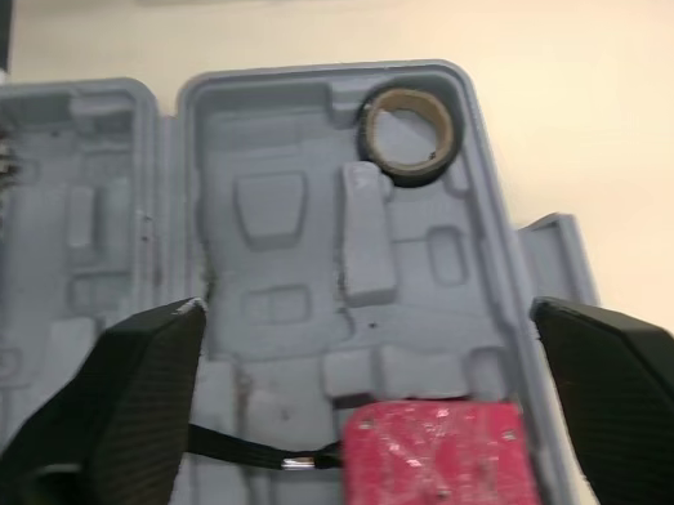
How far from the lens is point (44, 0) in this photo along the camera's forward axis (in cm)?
24.0

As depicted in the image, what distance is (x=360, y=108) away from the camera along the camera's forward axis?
208 mm

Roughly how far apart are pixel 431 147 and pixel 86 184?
0.453 feet

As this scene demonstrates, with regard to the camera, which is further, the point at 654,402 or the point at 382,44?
the point at 382,44

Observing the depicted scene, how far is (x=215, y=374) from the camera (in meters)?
0.163

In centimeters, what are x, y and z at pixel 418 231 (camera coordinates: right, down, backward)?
(3.1, -0.8, -19.6)

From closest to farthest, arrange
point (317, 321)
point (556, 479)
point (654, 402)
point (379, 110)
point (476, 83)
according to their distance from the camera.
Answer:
point (654, 402)
point (556, 479)
point (317, 321)
point (379, 110)
point (476, 83)

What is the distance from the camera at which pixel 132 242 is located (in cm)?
17.4

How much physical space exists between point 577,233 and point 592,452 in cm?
10.3

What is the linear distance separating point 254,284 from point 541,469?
11.6 cm

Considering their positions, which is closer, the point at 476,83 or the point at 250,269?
the point at 250,269

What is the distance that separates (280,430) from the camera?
16.7 centimetres

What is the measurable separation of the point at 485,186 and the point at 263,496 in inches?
5.32

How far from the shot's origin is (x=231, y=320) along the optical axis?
183 millimetres

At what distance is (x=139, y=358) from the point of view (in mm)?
68

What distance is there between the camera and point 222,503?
149 mm

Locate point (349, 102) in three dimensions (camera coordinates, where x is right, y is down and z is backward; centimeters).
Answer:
(0.5, -6.1, -20.8)

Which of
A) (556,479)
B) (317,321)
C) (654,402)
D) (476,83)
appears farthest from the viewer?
(476,83)

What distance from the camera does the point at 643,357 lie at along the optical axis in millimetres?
68

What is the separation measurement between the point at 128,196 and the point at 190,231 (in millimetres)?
37

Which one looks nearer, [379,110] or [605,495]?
[605,495]

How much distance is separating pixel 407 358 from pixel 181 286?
0.080 metres

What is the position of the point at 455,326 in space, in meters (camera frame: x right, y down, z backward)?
(0.043, 0.027, -0.183)
